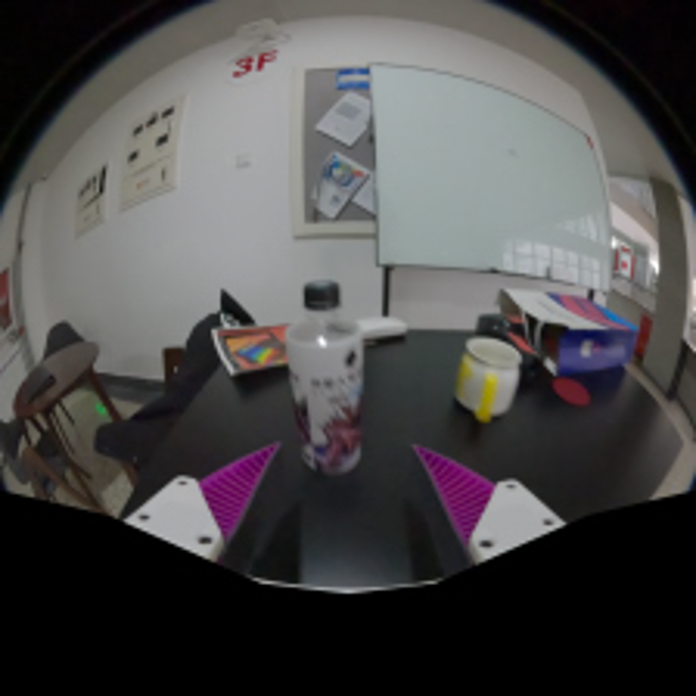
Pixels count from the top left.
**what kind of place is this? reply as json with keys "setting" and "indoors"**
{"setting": "looks like an office or shared work area", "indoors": true}

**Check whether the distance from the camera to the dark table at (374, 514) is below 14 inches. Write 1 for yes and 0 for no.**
1

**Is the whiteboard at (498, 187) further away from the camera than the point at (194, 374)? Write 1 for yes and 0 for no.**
1

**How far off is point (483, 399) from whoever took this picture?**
11.8 inches

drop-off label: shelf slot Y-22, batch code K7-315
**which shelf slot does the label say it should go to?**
slot Y-22

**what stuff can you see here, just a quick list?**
bottle, mug, box, table, whiteboard, pinboard, chairs

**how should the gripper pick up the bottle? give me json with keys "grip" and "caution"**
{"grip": "close gently around the middle of the body, keeping it upright", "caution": "don't squeeze hard, it could dent or tip over"}

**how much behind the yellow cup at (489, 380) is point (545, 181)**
16.0 inches

